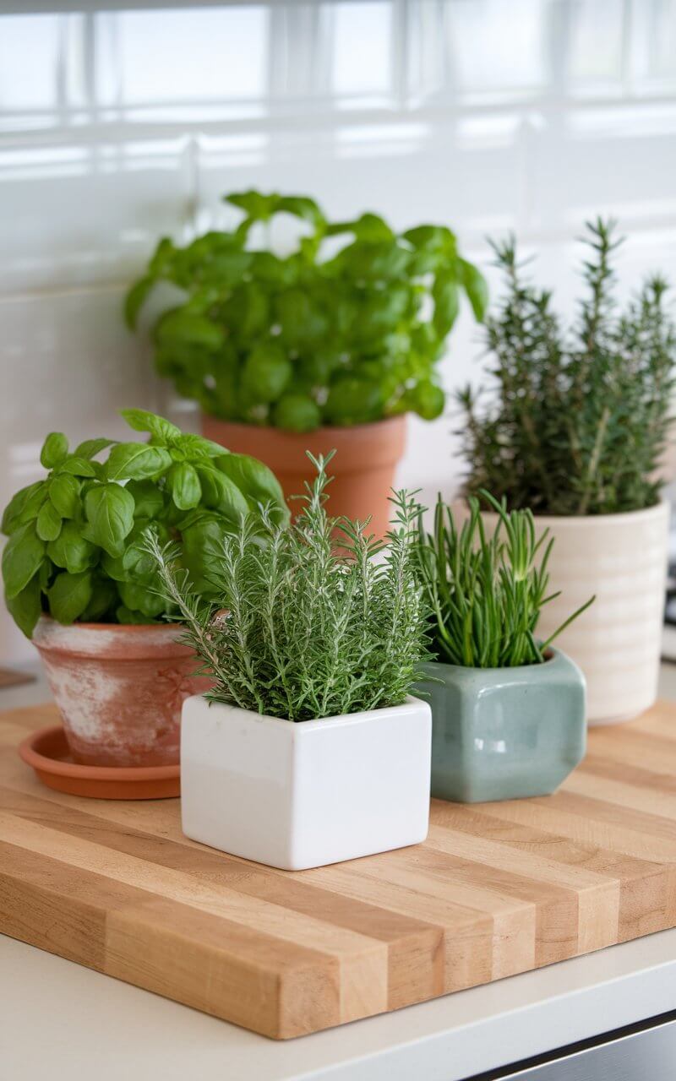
Please identify which of the white ceramic square planter at x=304, y=783 and the cream ribbed ceramic pot at x=614, y=606 is nearest the camera.
white ceramic square planter
Need depth of the spot at pixel x=358, y=743 from the camera. [centimeters] Leave out the unit.
114
Is the sage green ceramic planter at x=505, y=730 less than 73 cm away from where the picture was taken?
no
Check whether the spot at pixel x=205, y=512 lies at a greater depth than the spot at pixel x=193, y=333.
no
depth of the terracotta saucer at x=95, y=776
[centimeters] Leave out the unit.
124
Estimate depth: the spot at pixel x=644, y=901. [centimeters] Leave out the unit.
114
How long would a straight line from the cream ribbed ceramic pot at x=614, y=606 to the terracotta saucer at x=95, y=776 be, in centimeters? Leave out the unit.
34
How far from the sage green ceramic planter at x=505, y=730 is the spot at pixel x=205, y=512, in centimeters? Leave out the unit.
20
